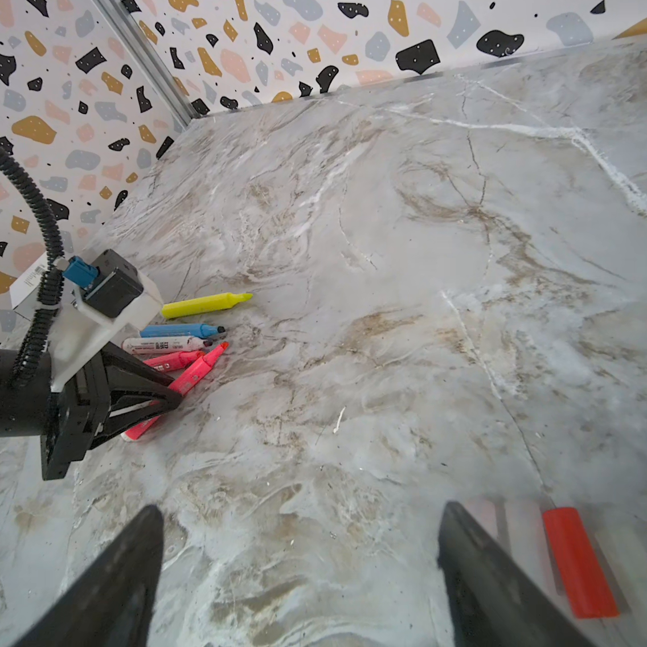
Q1. What is the Euclidean distance between the red cap at (577, 561) and the table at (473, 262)?
A1. The straight-line distance between the red cap and the table is 18.3 centimetres.

Q2. Let's figure out how wide the red cap is.
A2. To grasp the red cap, the gripper must open about 1.7 centimetres.

Q3. farther from camera: the red cap or the table?
A3. Out of the red cap and the table, the one further from the camera is the table.

